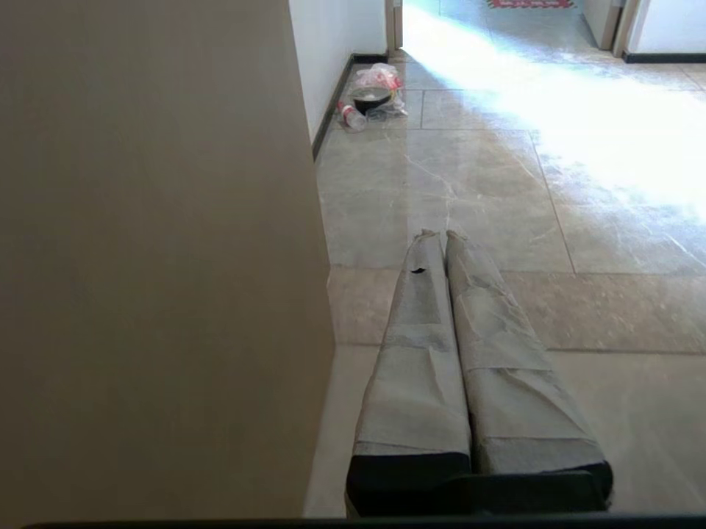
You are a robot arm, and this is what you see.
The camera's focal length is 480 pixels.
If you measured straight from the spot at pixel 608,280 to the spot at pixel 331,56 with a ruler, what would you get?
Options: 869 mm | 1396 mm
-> 1396 mm
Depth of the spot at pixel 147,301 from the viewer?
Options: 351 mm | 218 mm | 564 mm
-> 351 mm
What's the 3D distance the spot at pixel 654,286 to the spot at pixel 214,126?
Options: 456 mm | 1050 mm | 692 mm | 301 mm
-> 1050 mm
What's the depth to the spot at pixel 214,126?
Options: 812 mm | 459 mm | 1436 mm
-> 459 mm
